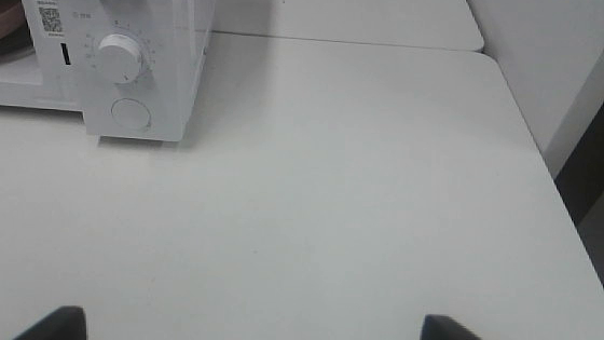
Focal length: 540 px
[request] Could you tell me whether the button at (131, 113) would fit into a gap 6.6 cm wide? (yes/no)
[reply] yes
[request] Depth of the knob at (121, 60) from the viewer in centimetres?
[reply] 44.1
[request] Is the knob at (121, 60) small enough across to fit a 1.9 cm opening? (yes/no)
[reply] no
